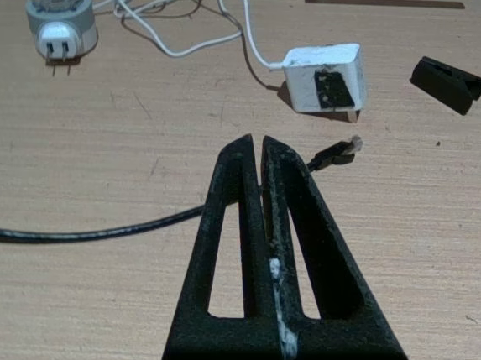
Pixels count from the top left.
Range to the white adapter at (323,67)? Depth: 42 cm.
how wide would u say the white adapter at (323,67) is About 6 cm across.
